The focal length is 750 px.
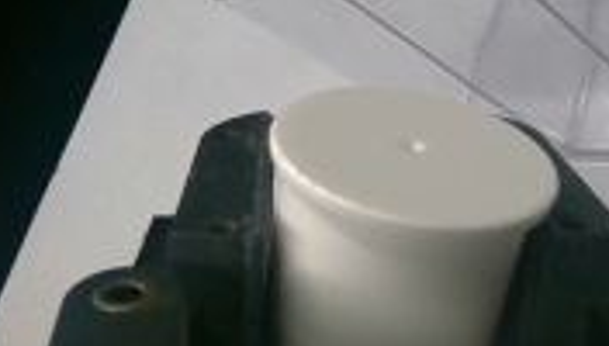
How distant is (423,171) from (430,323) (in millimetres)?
16

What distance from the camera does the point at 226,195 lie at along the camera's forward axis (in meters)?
0.083

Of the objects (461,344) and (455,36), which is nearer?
(461,344)

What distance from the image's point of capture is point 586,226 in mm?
75

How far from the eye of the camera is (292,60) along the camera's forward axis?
1.115ft

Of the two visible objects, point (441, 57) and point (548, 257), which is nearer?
point (548, 257)

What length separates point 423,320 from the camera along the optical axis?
0.076 m

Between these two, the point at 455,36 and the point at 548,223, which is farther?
the point at 455,36

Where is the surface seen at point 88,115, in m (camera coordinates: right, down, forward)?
(-0.145, -0.039, 0.503)

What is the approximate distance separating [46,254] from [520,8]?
392mm

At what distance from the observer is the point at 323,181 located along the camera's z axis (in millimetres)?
75

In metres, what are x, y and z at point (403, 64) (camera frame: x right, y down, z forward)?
(0.024, -0.027, 0.183)

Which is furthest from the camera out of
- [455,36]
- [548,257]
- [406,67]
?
[406,67]

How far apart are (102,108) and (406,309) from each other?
44.4cm

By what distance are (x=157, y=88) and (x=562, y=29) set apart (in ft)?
1.074

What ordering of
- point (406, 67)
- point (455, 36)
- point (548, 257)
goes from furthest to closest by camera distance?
1. point (406, 67)
2. point (455, 36)
3. point (548, 257)

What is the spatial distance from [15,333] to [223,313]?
42.0 cm

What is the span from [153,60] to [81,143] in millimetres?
79

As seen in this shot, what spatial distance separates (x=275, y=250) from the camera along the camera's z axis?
0.080 m

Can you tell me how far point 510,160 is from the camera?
83 millimetres

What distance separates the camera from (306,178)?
7.6 cm

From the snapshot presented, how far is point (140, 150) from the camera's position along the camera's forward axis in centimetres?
42.3

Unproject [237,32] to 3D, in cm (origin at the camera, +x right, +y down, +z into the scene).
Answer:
(-3.5, -7.4, 39.0)
